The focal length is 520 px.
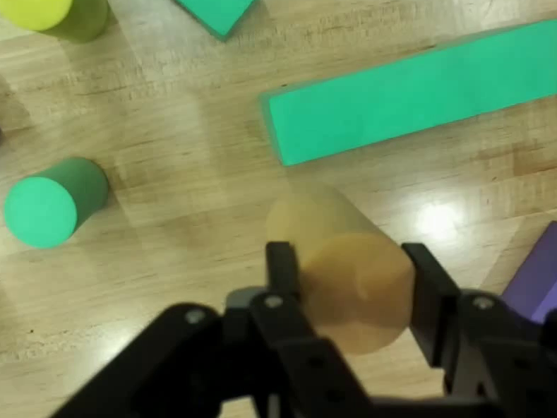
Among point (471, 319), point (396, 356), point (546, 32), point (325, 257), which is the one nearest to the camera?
point (471, 319)

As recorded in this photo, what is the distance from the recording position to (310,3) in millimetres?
324

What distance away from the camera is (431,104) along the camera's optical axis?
10.53 inches

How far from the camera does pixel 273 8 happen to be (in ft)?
1.060

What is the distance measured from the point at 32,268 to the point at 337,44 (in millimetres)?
252

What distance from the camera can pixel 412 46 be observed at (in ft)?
1.104

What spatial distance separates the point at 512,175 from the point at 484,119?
0.145 feet

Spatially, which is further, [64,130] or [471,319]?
[64,130]

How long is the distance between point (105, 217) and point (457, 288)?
26.2cm

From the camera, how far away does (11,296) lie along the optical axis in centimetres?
34.9

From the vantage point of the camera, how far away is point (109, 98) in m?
0.326

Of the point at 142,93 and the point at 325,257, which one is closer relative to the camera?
the point at 325,257

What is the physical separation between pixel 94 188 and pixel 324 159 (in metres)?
0.148

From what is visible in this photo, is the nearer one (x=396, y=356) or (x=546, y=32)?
(x=546, y=32)

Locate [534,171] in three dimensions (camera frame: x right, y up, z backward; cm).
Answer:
(17.3, 2.6, -36.2)

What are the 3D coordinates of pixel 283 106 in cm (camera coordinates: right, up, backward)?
(0.2, 5.1, -26.2)

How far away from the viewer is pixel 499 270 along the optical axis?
376 millimetres

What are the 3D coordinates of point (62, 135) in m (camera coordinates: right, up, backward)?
(-0.139, 0.047, -0.329)

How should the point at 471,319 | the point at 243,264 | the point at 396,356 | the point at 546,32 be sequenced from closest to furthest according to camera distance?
the point at 471,319 < the point at 546,32 < the point at 243,264 < the point at 396,356

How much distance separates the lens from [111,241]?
13.66 inches

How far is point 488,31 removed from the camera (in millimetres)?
340

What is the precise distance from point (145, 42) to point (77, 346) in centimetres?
21.4

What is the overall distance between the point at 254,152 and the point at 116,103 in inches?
3.67
